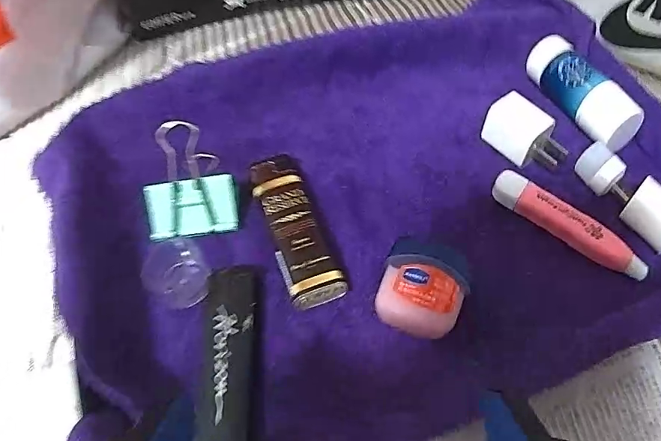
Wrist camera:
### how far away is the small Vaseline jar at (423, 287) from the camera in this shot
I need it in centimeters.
17.6cm

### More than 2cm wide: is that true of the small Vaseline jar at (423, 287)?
yes

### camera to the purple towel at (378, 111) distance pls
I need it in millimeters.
250mm

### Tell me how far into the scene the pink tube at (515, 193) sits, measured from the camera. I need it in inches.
8.2in

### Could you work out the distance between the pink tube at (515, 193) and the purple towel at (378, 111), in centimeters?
9.3cm

